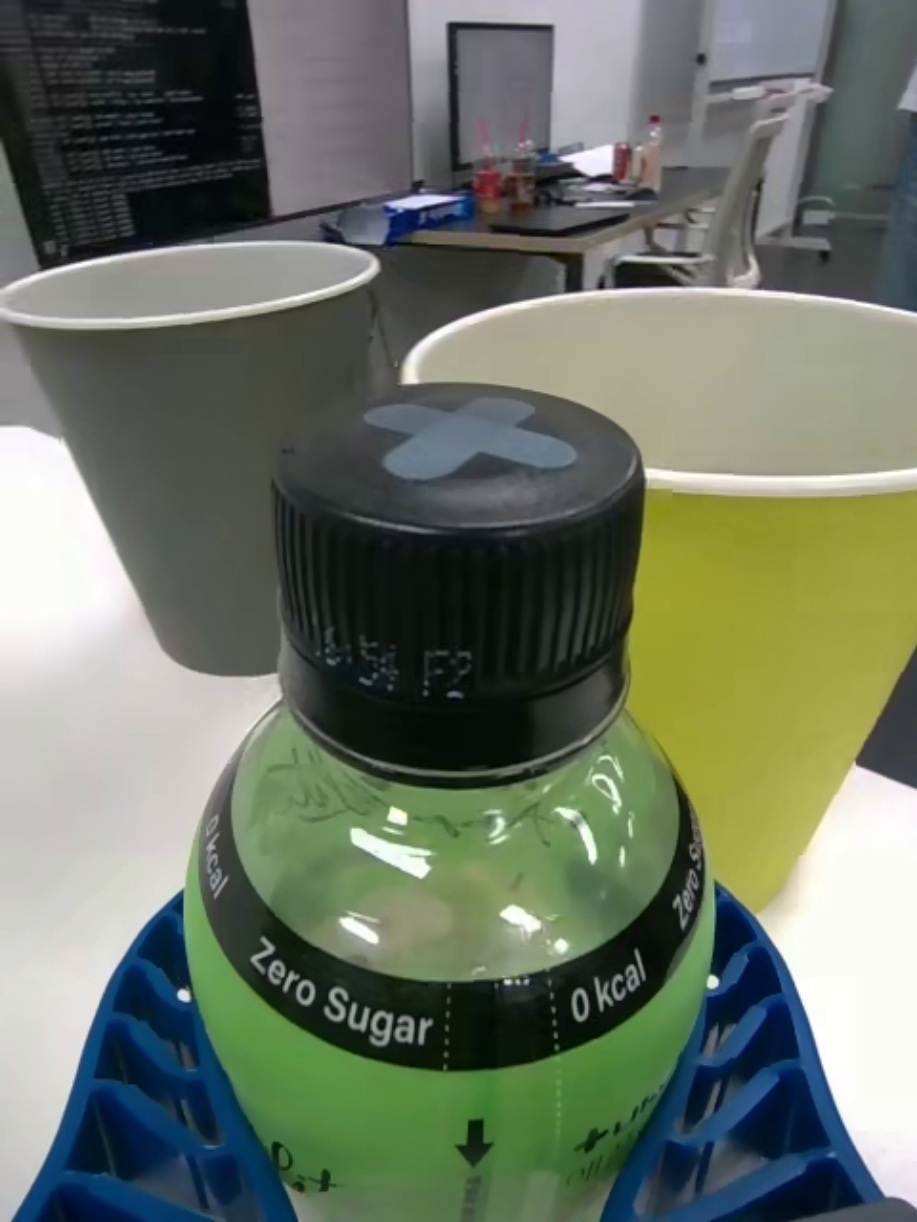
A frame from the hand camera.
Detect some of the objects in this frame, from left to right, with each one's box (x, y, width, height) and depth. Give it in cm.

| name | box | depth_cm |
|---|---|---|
| computer monitor | [0, 0, 413, 265] | 156.0 |
| gray paper cup | [0, 242, 378, 432] | 36.0 |
| wooden desk | [399, 168, 329, 124] | 272.5 |
| yellow-green paper cup | [403, 288, 514, 619] | 33.6 |
| computer monitor | [447, 23, 107, 149] | 243.0 |
| black laptop | [489, 204, 145, 33] | 217.3 |
| white office chair | [613, 103, 174, 185] | 215.9 |
| clear plastic bottle | [638, 115, 25, 78] | 273.3 |

